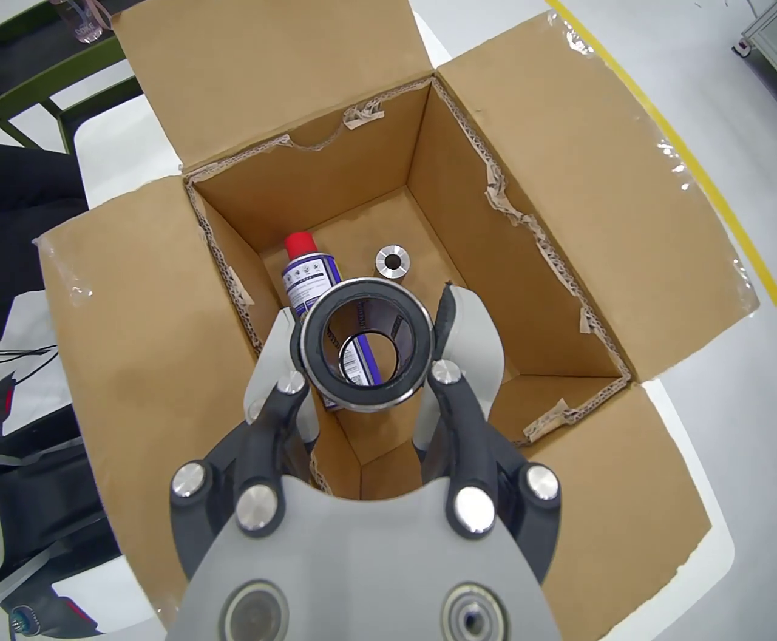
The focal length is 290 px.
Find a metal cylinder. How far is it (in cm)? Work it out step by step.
Position in the image: (392, 261)
Opposite edges: (376, 256), (409, 268)
Size in the image = √((409 − 376)² + (268 − 256)²) = 35 px
Actual size ≈ 3.9 cm
Depth = focal length × actual size ÷ size in the image = 290 × 3.9 ÷ 35 = 32.3 cm
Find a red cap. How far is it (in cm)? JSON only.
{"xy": [300, 243], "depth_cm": 31.9}
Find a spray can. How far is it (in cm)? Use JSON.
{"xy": [311, 272], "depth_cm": 29.7}
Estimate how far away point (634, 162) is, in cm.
21.1
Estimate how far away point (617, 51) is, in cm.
132.3
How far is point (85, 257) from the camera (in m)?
0.195
